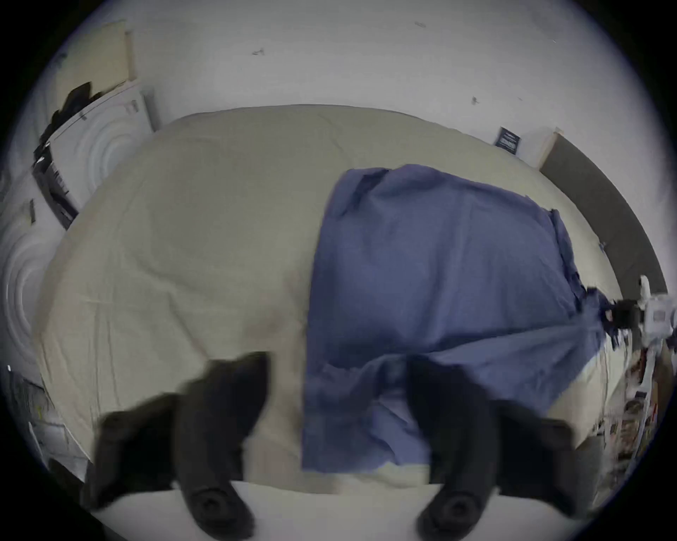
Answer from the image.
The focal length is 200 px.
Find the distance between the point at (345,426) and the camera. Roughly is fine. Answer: 11 centimeters.
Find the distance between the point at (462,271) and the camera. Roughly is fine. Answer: 19 centimeters.
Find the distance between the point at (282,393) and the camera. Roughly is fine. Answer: 13 centimeters.
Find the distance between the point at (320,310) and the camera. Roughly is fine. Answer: 16 centimeters.
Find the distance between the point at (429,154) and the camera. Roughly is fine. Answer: 38 centimeters.
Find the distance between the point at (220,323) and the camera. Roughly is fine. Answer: 15 centimeters.
